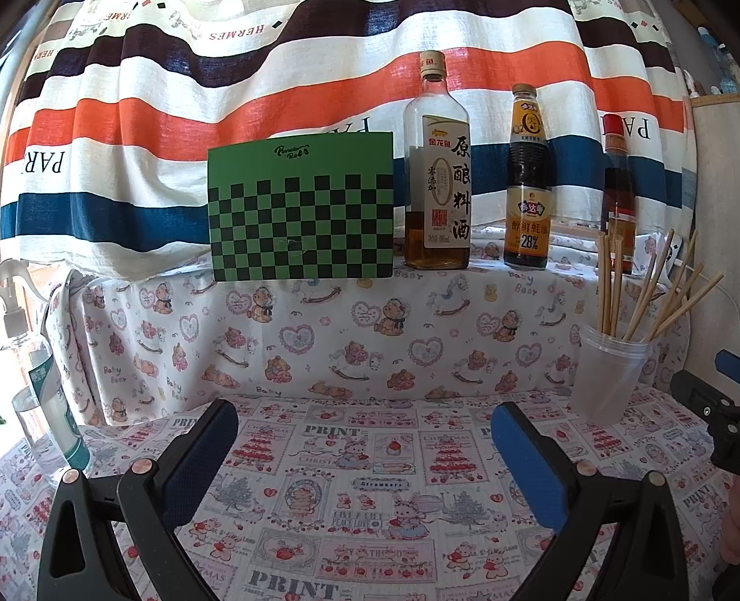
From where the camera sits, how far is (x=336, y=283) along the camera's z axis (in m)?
0.293

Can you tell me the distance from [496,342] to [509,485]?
163 mm

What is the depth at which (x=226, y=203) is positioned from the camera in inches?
9.75

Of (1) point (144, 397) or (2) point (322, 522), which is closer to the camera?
(2) point (322, 522)

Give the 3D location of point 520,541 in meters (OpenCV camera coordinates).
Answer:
(0.105, 0.162, 0.136)

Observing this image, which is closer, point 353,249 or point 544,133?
point 353,249

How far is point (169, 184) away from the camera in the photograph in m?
0.291

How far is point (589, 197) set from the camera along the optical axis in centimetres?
27.9

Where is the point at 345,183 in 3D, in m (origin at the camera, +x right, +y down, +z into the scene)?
(-0.020, -0.101, 0.246)

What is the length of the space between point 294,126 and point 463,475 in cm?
43.3

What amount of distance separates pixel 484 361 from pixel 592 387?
0.442 ft

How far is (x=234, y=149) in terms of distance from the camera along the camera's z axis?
0.762 feet

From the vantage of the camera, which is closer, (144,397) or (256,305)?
(256,305)

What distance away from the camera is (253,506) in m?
0.173

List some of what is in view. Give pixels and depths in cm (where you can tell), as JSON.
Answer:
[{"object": "spray bottle", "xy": [35, 380]}, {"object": "green checkered box", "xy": [301, 208], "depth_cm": 25.2}]

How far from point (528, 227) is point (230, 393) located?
41.1cm

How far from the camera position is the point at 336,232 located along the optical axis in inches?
10.22

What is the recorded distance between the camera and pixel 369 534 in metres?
0.158
